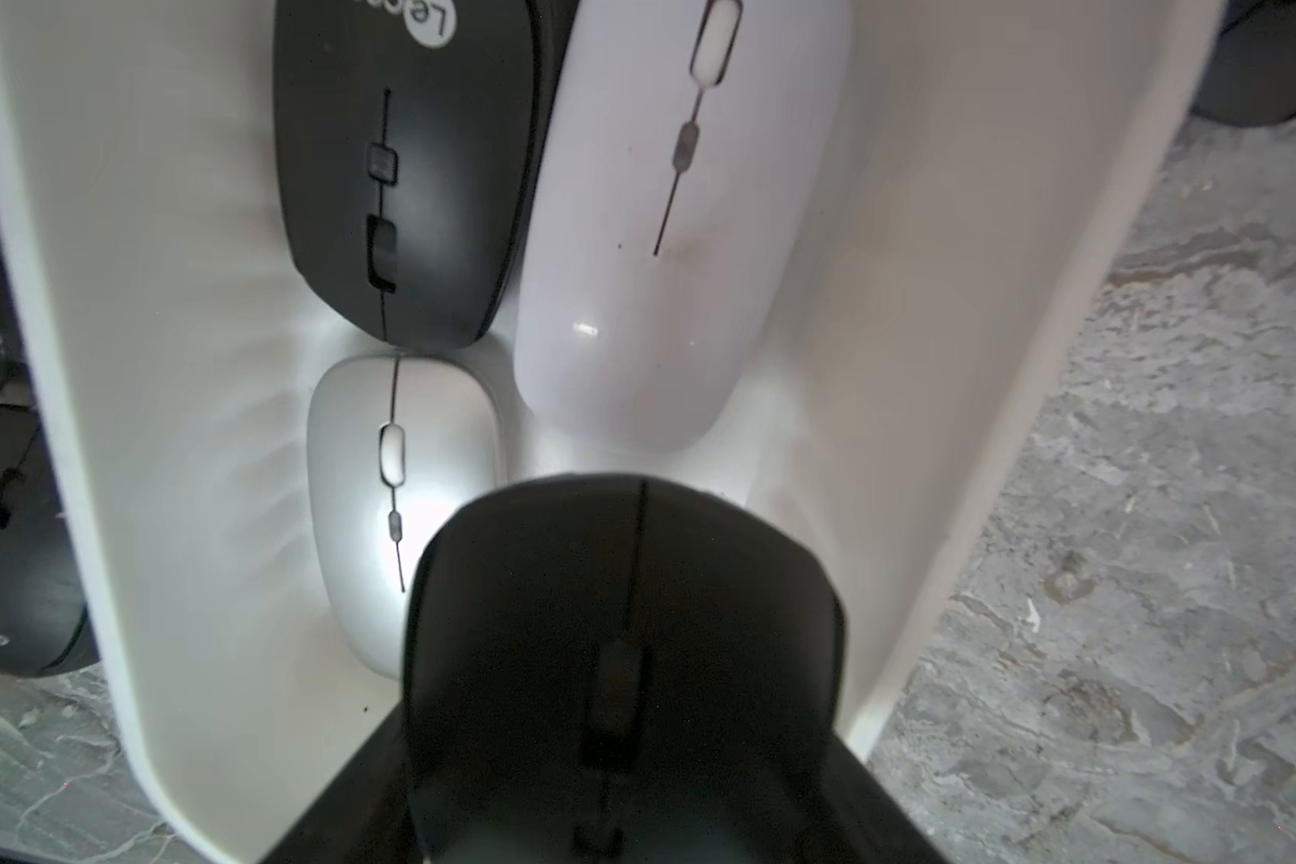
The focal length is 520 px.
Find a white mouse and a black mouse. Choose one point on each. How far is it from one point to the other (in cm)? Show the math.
White mouse: at (707, 55), depth: about 9.8 cm
Black mouse: at (414, 55), depth: about 9.8 cm
Difference across the image: about 5.6 cm
Depth difference = 9.8 - 9.8 = 0.0 cm
Distance = sqrt(difference across the image^2 + depth difference^2) = sqrt(5.6^2 + 0.0^2) = 5.6 cm
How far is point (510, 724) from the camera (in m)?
0.065
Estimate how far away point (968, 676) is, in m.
0.176
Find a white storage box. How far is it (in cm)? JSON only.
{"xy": [141, 239], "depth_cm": 9.5}
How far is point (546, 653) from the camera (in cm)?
6.3
